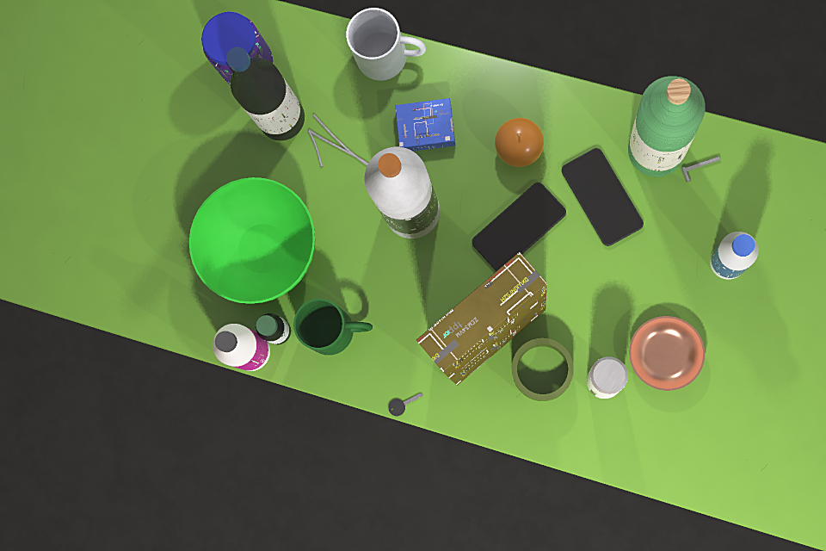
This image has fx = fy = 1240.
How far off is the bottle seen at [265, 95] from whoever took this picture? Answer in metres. That's 1.79 m.
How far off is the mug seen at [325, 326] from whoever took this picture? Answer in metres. That's 1.93 m.
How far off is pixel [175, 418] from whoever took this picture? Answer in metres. That's 2.74 m.
